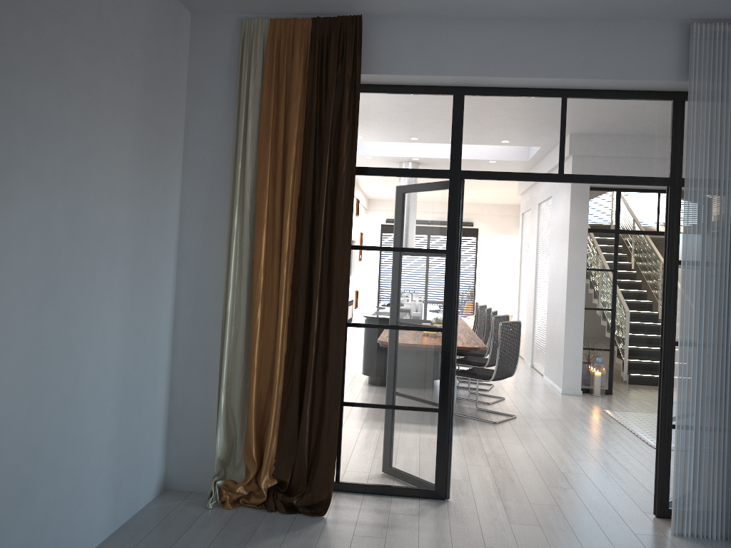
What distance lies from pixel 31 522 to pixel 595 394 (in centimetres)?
697

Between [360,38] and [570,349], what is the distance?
18.4 ft

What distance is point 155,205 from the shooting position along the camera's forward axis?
3721mm

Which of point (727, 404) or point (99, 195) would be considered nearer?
point (99, 195)

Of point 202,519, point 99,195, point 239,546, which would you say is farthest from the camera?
point 202,519

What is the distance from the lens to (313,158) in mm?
3916

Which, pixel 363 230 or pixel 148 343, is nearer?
pixel 148 343

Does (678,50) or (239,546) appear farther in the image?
(678,50)

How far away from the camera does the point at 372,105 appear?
13.8ft

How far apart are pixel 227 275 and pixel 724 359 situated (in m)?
3.03

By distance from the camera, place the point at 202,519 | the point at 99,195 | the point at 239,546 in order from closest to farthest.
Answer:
the point at 99,195 < the point at 239,546 < the point at 202,519

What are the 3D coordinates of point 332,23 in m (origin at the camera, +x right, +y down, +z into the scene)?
(-0.21, -1.46, 3.95)

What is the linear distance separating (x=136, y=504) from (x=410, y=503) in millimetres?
1656

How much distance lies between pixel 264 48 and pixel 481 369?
4245 millimetres

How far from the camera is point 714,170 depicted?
3.77 m

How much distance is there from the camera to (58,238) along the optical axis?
9.02ft

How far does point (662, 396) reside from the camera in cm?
399

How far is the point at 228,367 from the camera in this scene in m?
3.95

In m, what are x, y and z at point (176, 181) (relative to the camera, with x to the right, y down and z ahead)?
(-1.20, -0.48, 4.01)

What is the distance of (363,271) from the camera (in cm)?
419

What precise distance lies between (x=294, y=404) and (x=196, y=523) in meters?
0.84

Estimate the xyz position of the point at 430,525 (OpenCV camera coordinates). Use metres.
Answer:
(0.38, 1.56, 3.69)

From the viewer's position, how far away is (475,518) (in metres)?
3.83
